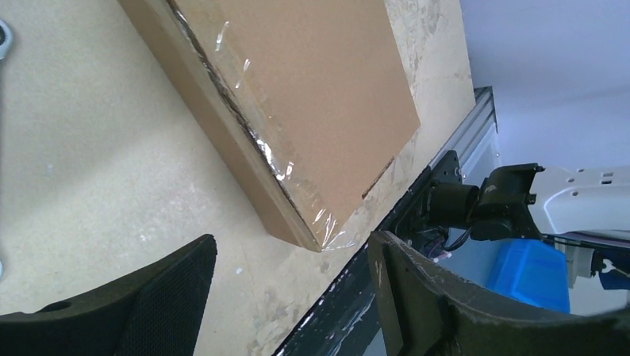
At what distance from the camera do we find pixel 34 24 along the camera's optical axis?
0.183 metres

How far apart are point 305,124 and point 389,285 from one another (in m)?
0.140

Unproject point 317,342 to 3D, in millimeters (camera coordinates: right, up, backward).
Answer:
(3, -175, -358)

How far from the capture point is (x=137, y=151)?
22.3 cm

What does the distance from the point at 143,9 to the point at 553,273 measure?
0.888m

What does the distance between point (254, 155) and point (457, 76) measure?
1.504ft

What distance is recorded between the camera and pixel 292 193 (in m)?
0.236

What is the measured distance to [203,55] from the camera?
186mm

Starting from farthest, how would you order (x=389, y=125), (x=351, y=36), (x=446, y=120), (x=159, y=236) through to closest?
(x=446, y=120) → (x=389, y=125) → (x=351, y=36) → (x=159, y=236)

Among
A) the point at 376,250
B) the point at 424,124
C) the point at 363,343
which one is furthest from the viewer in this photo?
the point at 424,124

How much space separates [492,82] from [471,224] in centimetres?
35.3

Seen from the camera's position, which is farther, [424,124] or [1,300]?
[424,124]

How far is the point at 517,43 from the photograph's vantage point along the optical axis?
1.889 ft

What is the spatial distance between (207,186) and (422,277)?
7.95 inches

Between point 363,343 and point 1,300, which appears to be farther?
point 363,343

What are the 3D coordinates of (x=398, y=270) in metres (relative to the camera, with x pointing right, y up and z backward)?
(0.029, -0.032, -0.116)

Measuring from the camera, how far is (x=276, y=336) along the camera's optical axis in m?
0.322

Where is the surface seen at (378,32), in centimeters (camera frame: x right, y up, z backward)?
(5.4, 12.4, -29.0)

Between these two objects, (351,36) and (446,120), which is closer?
(351,36)

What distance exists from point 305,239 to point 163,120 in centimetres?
13.3

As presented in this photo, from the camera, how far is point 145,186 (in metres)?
0.229

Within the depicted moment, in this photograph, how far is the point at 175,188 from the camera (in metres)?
0.244

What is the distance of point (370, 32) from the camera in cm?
28.3
